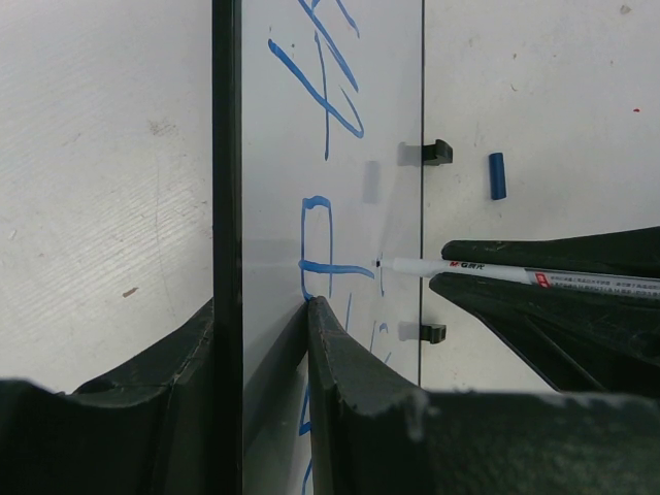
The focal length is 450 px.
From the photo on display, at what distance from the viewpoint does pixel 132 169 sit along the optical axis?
12.94 inches

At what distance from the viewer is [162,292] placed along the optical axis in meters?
0.34

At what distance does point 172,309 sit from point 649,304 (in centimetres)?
29.4

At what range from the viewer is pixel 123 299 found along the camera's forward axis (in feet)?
1.08

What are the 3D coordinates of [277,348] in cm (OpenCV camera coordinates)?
(-1.5, 2.8, 12.2)

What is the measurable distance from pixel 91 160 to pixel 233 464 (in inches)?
11.58

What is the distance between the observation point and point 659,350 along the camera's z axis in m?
0.15

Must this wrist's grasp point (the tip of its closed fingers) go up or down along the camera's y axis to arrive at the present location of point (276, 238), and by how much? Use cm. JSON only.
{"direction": "up", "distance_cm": 2.1}

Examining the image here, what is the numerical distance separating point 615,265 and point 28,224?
0.35m

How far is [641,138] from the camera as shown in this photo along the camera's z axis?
1.536 ft

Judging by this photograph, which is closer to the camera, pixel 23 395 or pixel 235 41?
pixel 23 395

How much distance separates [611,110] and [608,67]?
41mm

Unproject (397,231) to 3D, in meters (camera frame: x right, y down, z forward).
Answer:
(0.042, -0.010, 0.293)

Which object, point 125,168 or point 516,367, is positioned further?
point 516,367

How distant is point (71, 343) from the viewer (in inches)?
12.53

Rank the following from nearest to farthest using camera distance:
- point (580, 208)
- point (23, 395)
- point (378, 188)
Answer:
point (23, 395) → point (378, 188) → point (580, 208)

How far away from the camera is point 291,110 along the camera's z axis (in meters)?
0.13

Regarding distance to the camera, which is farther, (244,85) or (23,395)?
(244,85)

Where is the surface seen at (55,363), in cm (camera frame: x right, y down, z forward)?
(-20.8, 8.8, 31.5)

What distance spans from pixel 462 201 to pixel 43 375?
0.37 metres

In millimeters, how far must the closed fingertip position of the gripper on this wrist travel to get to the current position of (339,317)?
39

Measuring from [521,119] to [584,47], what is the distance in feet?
0.32

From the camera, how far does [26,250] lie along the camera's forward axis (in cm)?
30.8

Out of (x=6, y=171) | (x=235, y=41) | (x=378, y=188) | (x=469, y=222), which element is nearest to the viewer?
(x=235, y=41)

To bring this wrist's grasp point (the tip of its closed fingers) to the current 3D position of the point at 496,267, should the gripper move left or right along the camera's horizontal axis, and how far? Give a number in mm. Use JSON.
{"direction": "right", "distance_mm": 90}

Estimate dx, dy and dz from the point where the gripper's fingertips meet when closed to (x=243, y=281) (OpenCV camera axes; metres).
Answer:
(0.000, -0.011, -0.044)

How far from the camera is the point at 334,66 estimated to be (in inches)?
6.69
